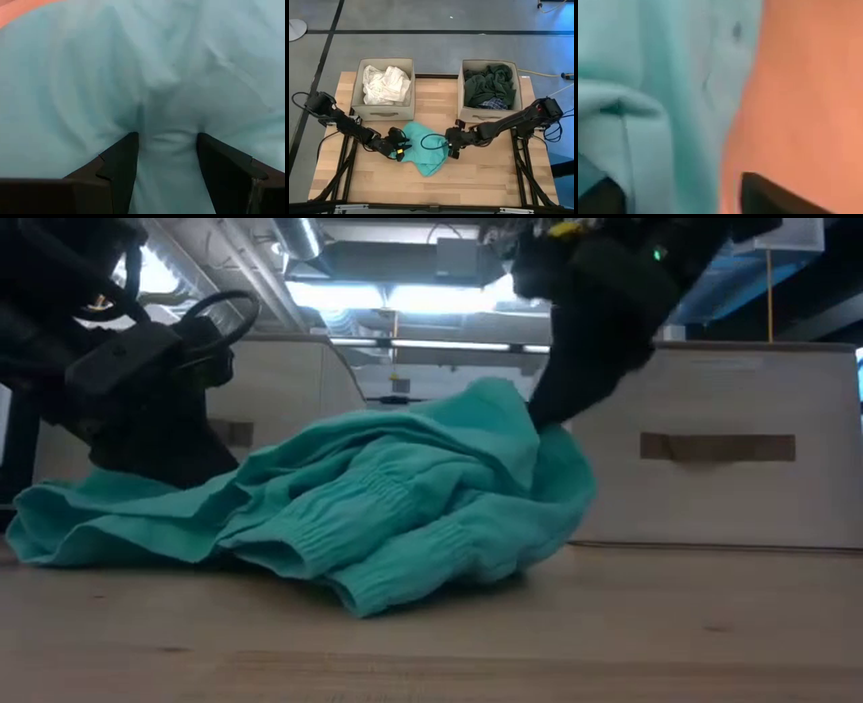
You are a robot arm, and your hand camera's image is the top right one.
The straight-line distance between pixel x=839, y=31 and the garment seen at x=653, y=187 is 203 mm.
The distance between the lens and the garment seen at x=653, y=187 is 98 mm.
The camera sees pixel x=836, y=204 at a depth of 214 mm.
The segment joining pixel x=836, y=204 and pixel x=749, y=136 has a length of 61 mm.
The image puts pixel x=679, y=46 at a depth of 125 mm.
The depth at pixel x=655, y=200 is 98 mm.
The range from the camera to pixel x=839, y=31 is 262 mm.
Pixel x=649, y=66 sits 123 mm from the camera.
